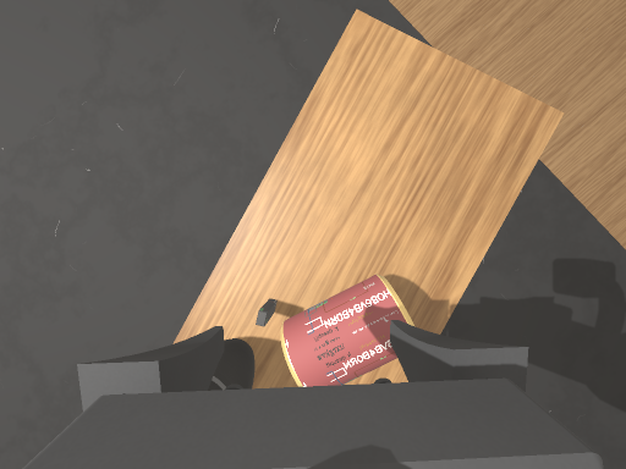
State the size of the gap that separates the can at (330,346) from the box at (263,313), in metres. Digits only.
0.014
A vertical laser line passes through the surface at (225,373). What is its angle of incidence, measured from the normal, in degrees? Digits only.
89
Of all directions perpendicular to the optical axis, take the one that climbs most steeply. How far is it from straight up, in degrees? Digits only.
87
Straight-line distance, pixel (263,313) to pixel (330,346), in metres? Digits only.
0.068
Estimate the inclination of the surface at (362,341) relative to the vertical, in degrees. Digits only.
88
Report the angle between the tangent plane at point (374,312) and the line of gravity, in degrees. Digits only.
62
